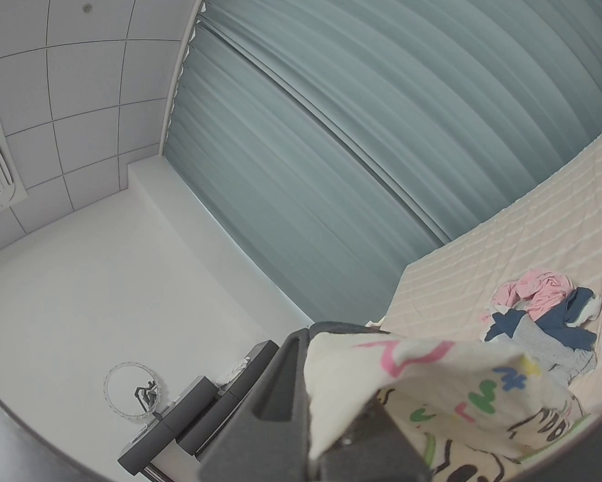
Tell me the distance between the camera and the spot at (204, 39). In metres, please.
~1.41 metres
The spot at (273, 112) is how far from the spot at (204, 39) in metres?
~0.97 metres
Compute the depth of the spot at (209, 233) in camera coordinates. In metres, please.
~2.35 metres
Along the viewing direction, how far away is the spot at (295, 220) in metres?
~1.86 metres
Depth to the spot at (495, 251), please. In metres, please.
~0.76 metres
